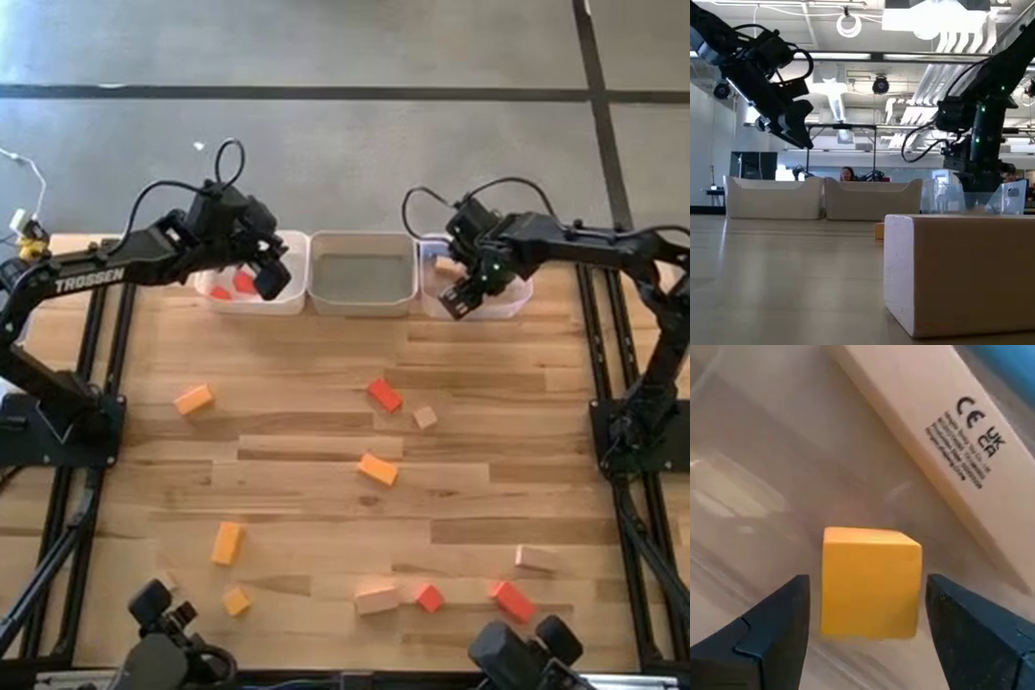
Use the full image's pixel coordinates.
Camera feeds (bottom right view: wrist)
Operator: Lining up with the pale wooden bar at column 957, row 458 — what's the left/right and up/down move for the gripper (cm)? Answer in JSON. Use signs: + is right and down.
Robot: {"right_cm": 2.8, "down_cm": -3.9}
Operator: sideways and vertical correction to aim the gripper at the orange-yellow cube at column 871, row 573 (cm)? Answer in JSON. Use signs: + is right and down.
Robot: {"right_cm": -0.1, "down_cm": -0.9}
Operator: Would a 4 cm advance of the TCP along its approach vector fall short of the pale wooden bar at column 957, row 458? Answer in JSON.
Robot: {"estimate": false}
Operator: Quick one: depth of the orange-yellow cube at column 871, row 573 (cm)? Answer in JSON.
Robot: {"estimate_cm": 9.9}
